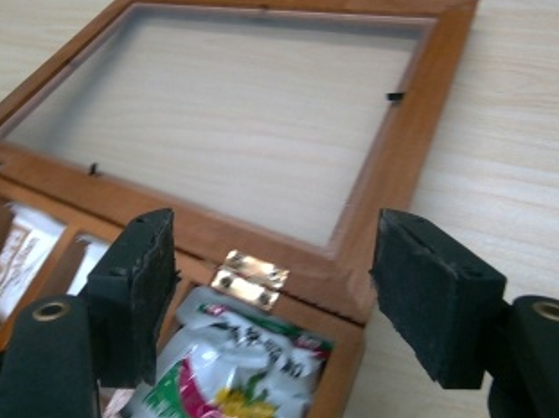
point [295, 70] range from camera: 249 millimeters
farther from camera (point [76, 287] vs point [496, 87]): point [496, 87]
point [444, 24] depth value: 214 millimeters
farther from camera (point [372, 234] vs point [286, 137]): point [286, 137]
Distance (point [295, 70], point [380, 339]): 166 millimeters
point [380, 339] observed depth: 172 millimeters
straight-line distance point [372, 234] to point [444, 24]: 137 millimeters
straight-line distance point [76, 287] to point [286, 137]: 136 millimeters
